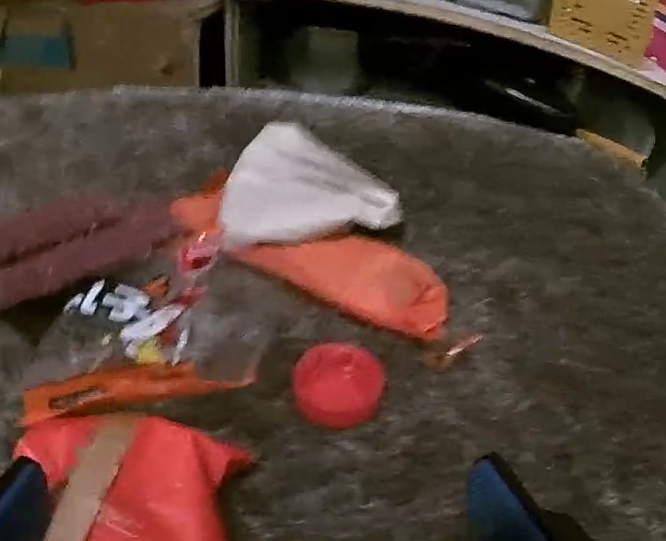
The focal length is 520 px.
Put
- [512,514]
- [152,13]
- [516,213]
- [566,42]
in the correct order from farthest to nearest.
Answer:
[566,42], [152,13], [516,213], [512,514]

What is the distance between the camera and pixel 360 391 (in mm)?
175

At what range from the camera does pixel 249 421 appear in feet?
0.555

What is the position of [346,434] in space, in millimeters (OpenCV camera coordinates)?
(5, 56, 171)

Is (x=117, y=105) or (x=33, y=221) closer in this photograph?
(x=33, y=221)

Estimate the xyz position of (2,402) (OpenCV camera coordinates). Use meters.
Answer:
(-0.119, 0.047, 0.156)

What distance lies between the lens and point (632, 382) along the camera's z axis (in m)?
0.207

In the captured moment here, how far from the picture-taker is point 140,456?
0.400ft

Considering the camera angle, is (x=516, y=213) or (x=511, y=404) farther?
(x=516, y=213)

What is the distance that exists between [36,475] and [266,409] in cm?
9.5

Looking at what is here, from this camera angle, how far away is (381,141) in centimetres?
35.1

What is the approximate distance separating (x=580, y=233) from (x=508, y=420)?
0.168 meters

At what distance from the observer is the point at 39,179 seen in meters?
0.269

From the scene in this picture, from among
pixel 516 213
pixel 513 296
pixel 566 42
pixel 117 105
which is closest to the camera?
pixel 513 296

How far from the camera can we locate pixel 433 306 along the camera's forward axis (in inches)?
8.55

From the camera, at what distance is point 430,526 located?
14.7 centimetres

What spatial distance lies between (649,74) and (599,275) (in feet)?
1.897

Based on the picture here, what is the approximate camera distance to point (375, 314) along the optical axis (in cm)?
21.0

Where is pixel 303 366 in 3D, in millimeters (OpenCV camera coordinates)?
(-10, 33, 178)

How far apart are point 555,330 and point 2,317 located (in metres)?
0.248

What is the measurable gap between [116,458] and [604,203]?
35.0cm

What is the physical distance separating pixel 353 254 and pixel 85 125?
0.217 m
